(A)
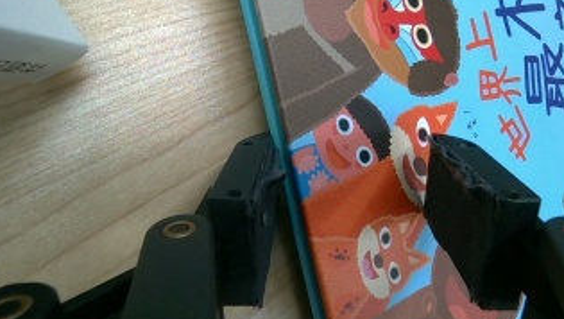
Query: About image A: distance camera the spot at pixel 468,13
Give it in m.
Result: 0.123 m
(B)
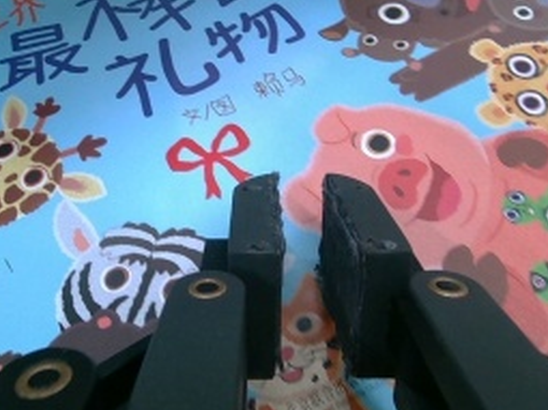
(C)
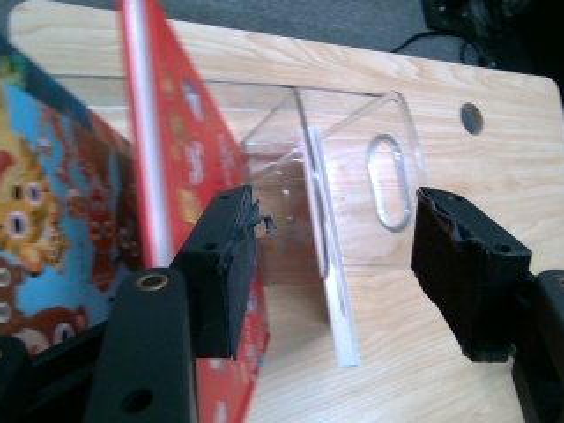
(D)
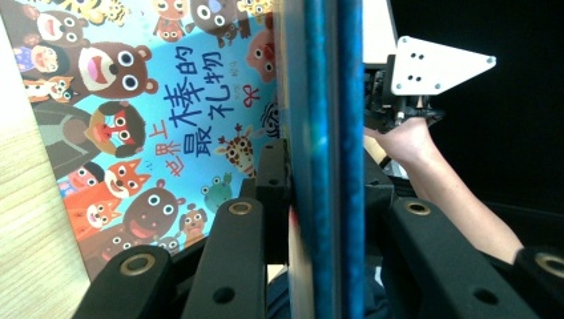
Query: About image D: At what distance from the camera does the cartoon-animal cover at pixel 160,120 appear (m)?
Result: 0.247 m
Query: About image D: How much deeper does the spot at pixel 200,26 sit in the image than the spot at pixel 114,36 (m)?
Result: 0.041 m
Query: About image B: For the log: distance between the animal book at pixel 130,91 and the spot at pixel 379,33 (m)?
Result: 0.079 m
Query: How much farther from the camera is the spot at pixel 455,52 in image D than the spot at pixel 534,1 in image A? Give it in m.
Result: 0.105 m
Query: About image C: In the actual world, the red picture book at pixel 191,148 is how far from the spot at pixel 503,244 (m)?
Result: 0.123 m
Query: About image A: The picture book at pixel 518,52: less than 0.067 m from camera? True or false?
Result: False
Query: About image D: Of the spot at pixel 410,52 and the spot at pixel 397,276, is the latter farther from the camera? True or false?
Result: False
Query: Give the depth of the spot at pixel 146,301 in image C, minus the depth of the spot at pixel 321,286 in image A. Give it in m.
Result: -0.026 m
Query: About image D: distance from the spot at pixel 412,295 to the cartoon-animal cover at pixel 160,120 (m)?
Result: 0.233 m
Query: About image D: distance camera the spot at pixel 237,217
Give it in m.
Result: 0.073 m
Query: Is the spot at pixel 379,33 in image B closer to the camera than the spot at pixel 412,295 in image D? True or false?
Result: False
